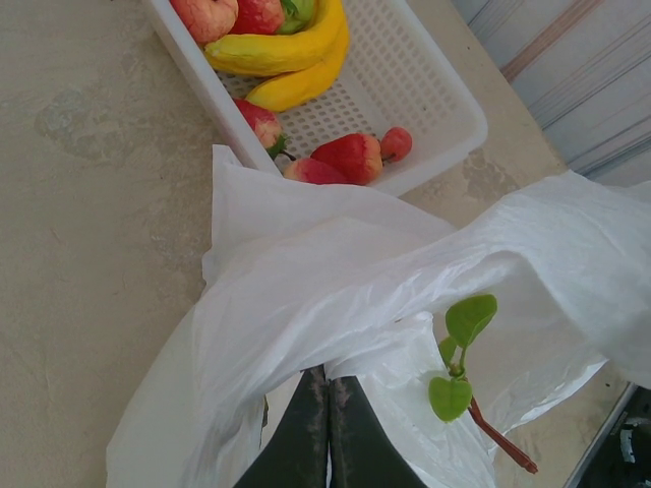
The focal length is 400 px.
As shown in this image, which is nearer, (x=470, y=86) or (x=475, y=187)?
(x=475, y=187)

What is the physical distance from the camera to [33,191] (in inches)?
12.55

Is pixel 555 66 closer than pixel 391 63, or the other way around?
pixel 391 63

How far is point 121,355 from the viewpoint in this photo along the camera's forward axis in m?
0.303

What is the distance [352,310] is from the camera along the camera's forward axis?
0.108 metres

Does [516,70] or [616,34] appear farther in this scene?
[516,70]

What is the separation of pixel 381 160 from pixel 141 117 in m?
0.248

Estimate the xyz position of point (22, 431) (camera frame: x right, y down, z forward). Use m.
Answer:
(-0.201, 0.128, 0.265)

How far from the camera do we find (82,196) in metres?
0.332

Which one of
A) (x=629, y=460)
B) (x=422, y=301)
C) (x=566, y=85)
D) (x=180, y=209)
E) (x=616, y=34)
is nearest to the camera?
(x=422, y=301)

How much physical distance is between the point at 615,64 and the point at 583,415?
50.5 cm

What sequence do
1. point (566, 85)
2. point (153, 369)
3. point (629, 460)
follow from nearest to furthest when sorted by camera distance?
1. point (153, 369)
2. point (629, 460)
3. point (566, 85)

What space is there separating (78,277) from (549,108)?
0.742m

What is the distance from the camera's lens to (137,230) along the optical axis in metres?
0.340

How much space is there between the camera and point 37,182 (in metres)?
0.323

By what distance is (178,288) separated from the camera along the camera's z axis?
0.337m

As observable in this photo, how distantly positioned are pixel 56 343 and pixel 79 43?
0.287m

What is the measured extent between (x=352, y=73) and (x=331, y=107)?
58 mm

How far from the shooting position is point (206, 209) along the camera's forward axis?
371mm

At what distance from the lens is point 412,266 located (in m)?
0.123

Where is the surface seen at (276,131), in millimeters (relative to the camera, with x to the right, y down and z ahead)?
(-42, -101, 366)

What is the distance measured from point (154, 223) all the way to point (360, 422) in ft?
1.053

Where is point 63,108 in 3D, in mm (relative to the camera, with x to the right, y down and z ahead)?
(-232, -120, 353)
